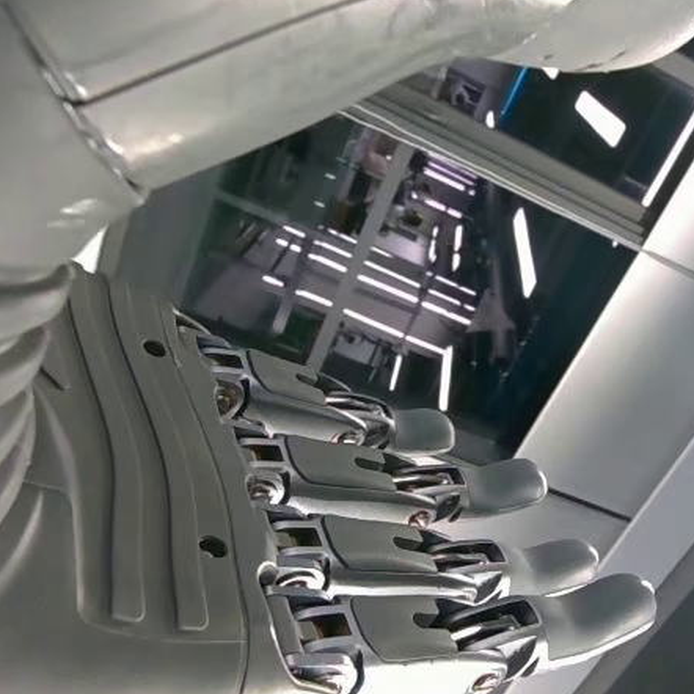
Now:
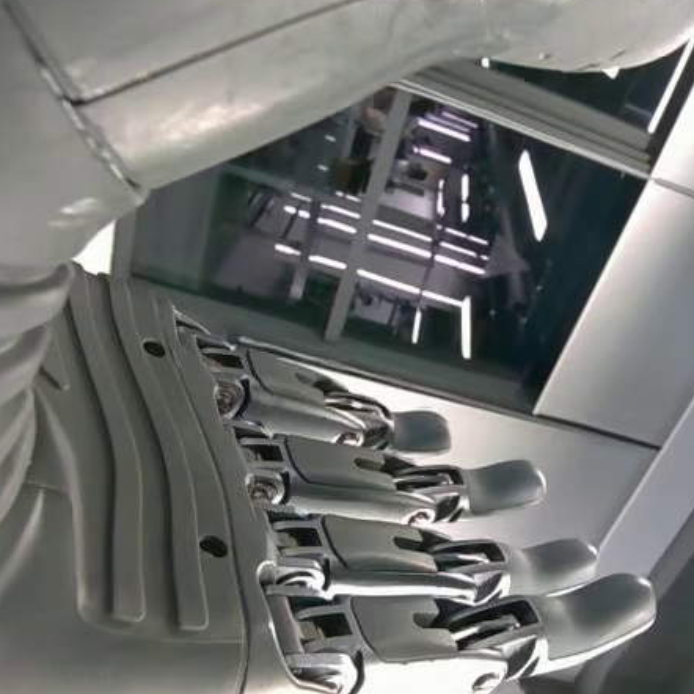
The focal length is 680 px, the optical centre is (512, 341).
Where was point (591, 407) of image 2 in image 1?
[564, 471]
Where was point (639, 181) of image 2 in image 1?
[631, 252]
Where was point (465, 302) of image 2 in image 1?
[448, 351]
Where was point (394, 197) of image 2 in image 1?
[388, 240]
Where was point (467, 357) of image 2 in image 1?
[443, 408]
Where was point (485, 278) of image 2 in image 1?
[470, 331]
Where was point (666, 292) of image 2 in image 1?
[649, 363]
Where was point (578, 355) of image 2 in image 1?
[555, 417]
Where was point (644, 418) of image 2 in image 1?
[616, 488]
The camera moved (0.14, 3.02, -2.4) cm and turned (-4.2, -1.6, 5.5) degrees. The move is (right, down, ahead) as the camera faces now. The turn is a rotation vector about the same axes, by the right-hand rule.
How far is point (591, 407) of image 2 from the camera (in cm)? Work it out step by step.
Match in image 1: (564, 471)
Lens distortion: small
Without the rotation = (564, 471) rotated by (4.2, 1.6, -5.5) degrees = (592, 414)
Shift in y = 414 - 407 = 7 px, too small to triangulate
Depth: about 335.2 cm
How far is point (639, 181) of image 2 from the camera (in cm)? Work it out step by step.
Match in image 1: (631, 252)
Lens distortion: small
Without the rotation = (631, 252) rotated by (4.2, 1.6, -5.5) degrees = (641, 188)
Shift in y = 188 - 181 = 7 px, too small to triangulate
Depth: about 287.0 cm
